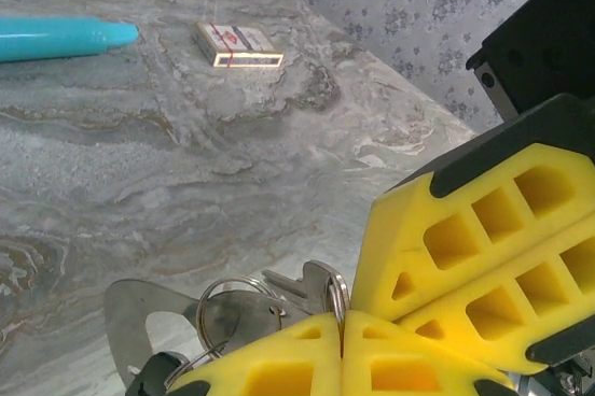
The small box — how long is it? No need to be exact. -> roughly 96 millimeters
Quick one: depth of the small box? No need to be exact. -> roughly 463 millimeters
Along the viewing direction, how far away is the teal pen? No need to be exact. -> roughly 324 millimeters
